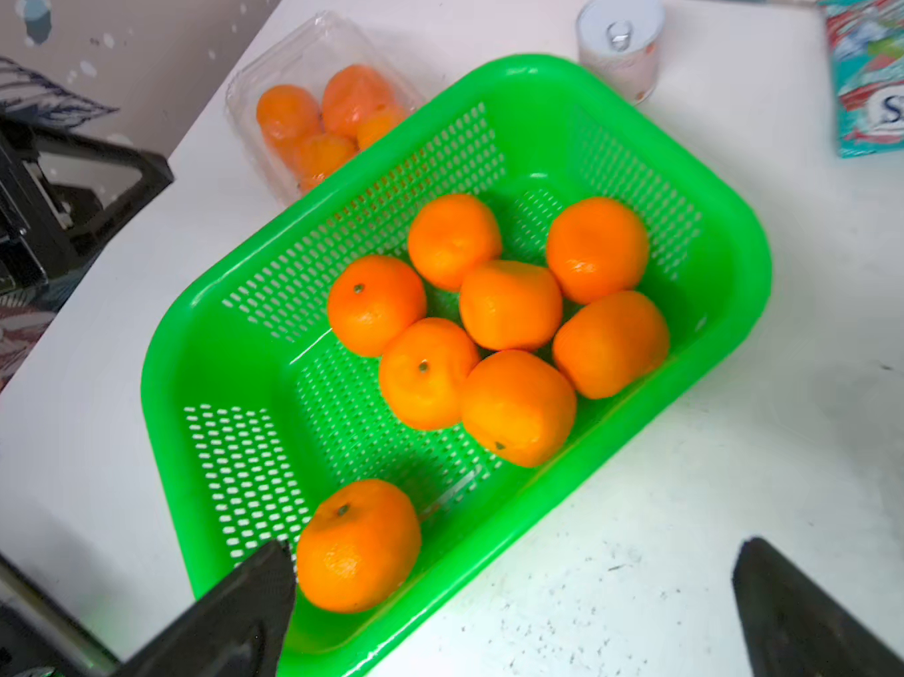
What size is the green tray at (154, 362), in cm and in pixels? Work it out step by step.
True size ≈ 37.1 cm
Opposite edges: (185, 561), (668, 136)
Apparent size = sqrt((668 - 185)^2 + (561 - 136)^2) = 643 px
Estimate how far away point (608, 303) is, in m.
0.288
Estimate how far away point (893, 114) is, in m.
0.350
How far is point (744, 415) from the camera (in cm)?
31.4
